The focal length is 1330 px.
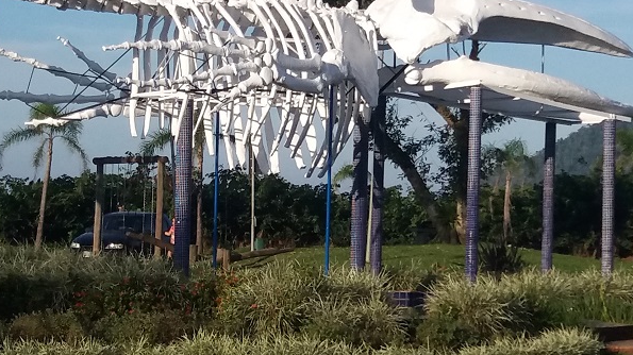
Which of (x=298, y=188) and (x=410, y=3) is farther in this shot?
(x=298, y=188)

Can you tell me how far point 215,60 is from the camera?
53.2 ft

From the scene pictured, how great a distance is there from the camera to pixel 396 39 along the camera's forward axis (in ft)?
64.3

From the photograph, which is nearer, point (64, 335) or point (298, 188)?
point (64, 335)

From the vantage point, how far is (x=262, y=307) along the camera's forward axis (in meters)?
14.5

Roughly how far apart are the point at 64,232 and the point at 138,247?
9678 mm

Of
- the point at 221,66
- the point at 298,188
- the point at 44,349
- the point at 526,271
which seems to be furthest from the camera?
the point at 298,188

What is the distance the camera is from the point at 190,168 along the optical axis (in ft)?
55.3

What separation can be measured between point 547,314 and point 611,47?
7632 mm

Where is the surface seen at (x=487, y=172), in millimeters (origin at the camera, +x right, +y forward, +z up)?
(5291, 41745, 153)

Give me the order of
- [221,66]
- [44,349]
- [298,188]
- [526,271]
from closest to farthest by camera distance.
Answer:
1. [44,349]
2. [221,66]
3. [526,271]
4. [298,188]

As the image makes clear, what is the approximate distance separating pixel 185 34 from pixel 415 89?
16.9 feet

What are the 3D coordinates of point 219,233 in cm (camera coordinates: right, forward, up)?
(-255, 3500, -147)

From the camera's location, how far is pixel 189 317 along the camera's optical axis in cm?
1463

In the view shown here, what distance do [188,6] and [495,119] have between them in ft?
69.5

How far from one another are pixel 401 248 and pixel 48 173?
784 centimetres

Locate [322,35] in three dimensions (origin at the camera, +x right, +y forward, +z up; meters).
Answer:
(0.09, 18.45, 1.97)

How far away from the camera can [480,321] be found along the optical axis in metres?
15.1

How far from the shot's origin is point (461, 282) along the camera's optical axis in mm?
16071

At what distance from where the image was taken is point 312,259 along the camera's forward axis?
2494 cm

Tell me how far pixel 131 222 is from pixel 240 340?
52.3ft

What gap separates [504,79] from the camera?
64.1 feet

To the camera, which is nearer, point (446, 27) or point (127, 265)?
point (127, 265)
